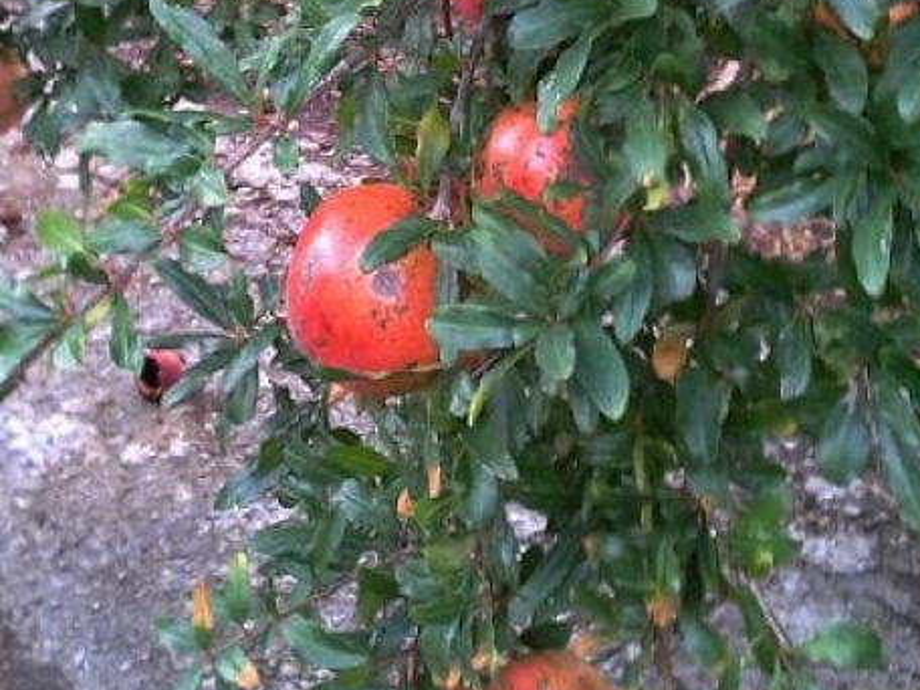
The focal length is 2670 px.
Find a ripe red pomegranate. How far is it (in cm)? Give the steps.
Location: (356, 295)
Edges: (343, 188), (376, 376)
Size in pixels = √((376 - 343)² + (376 - 188)²) = 191 px
Physical size ≈ 8.6 cm
Depth = focal length · physical size / size in pixels = 2670 · 8.6 / 191 = 120.2 cm
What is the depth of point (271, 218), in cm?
313.3
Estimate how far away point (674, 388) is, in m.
1.29
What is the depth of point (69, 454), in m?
2.62
